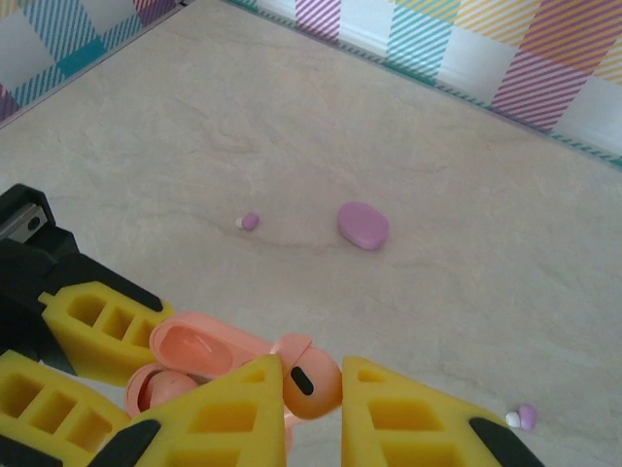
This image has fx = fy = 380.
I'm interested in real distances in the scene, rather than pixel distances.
For the log: distance between the spot at 246,94 and the spot at 521,271? No need to be exact.
Answer: About 43 centimeters
For the log: distance between the spot at 218,205 and the spot at 421,279? No need to be exact.
Answer: About 25 centimeters
For the log: distance between the spot at 35,37 and the spot at 71,441? No need to be exact.
Answer: About 69 centimeters
I want to know how far the spot at 246,94 is from the camera. No need to be exact.
Answer: About 56 centimeters
